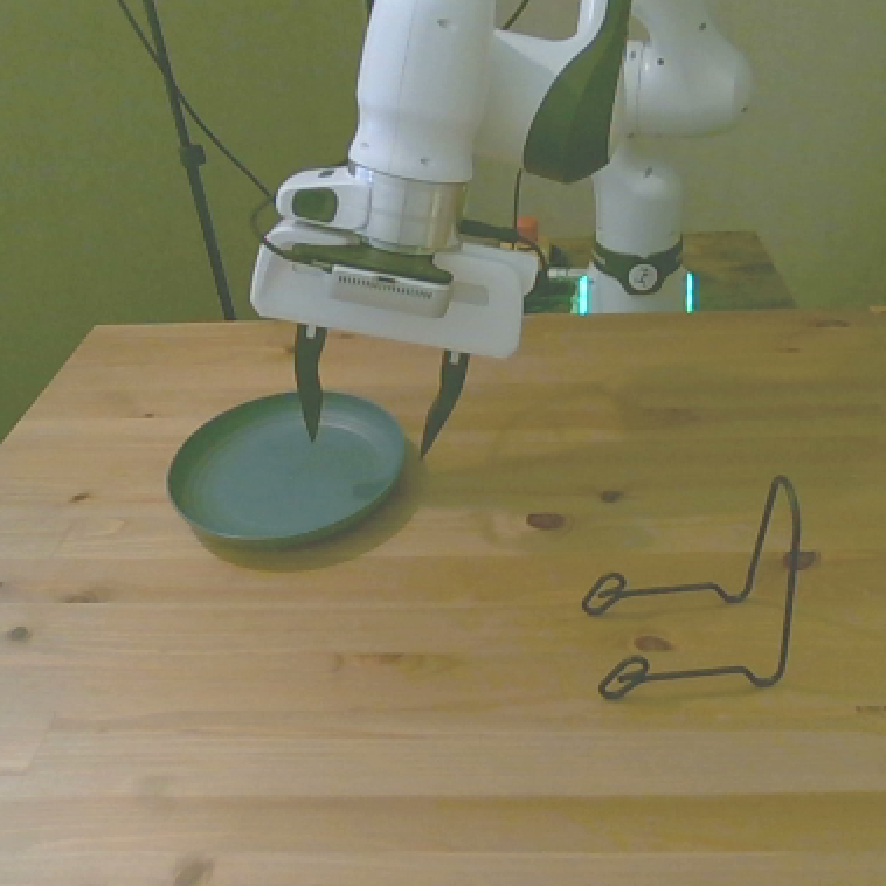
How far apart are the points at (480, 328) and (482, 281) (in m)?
0.035
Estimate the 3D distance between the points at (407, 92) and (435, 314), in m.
0.161
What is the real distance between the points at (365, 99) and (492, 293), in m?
0.159
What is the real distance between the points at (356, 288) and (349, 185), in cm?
7.9
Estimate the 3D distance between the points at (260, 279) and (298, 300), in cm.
3.0
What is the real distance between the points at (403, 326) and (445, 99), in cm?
16.8
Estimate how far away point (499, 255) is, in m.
0.654
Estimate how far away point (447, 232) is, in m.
0.632
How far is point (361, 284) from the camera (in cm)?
65.6
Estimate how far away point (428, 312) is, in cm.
66.5
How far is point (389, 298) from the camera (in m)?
0.661
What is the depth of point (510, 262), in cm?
65.2
